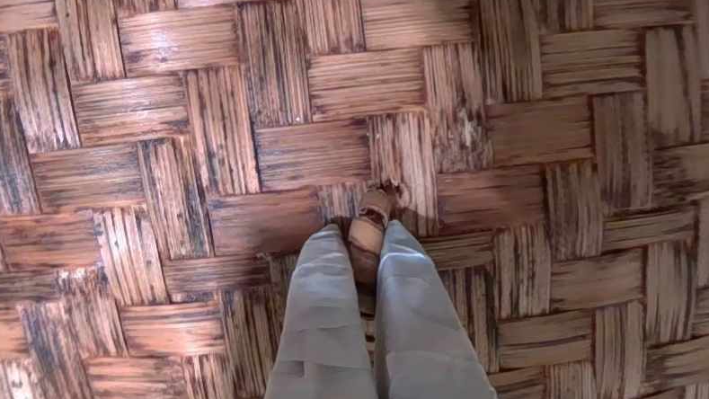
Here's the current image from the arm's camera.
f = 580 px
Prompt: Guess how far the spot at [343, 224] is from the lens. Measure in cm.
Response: 13.7 centimetres

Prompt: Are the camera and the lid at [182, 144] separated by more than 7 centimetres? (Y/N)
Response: Y

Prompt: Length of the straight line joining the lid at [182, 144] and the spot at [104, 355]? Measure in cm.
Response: 5.8 centimetres

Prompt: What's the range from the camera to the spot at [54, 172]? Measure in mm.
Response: 130 millimetres

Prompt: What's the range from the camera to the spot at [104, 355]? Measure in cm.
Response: 14.0 centimetres

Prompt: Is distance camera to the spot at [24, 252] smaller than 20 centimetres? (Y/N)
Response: Y

